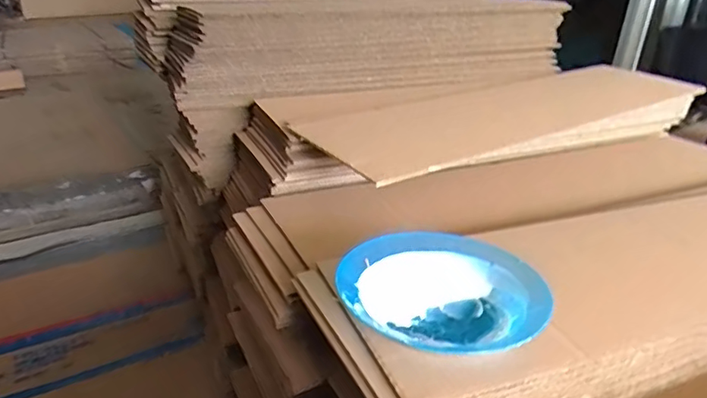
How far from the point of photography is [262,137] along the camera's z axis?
1218 millimetres

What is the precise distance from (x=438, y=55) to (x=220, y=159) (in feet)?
2.023

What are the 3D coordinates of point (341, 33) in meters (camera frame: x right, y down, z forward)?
(-0.028, -0.387, 1.252)

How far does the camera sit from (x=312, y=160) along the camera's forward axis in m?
0.980

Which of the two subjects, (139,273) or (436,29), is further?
(139,273)

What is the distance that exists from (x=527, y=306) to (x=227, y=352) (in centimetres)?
75.0

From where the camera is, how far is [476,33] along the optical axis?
4.692 feet

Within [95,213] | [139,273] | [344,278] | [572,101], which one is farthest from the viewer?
[95,213]

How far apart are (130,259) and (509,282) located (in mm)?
1438

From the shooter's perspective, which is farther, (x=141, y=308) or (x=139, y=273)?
(x=139, y=273)

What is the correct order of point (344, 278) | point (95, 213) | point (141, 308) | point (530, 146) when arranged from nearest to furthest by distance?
1. point (344, 278)
2. point (530, 146)
3. point (141, 308)
4. point (95, 213)

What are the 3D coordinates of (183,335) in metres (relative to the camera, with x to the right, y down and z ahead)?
(-0.453, 0.363, 1.422)

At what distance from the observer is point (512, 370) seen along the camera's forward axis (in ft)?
1.696

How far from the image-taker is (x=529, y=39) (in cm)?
152.4

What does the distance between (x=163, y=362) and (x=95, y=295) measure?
481 millimetres

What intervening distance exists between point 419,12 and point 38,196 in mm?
1574

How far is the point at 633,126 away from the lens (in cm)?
132.9

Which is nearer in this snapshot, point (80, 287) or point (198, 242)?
point (198, 242)

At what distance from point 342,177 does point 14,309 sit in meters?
1.147

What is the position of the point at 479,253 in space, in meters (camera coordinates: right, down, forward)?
(0.151, 0.065, 0.663)

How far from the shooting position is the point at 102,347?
1347 millimetres

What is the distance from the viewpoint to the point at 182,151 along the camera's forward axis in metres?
1.226

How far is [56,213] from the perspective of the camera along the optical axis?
1983 millimetres
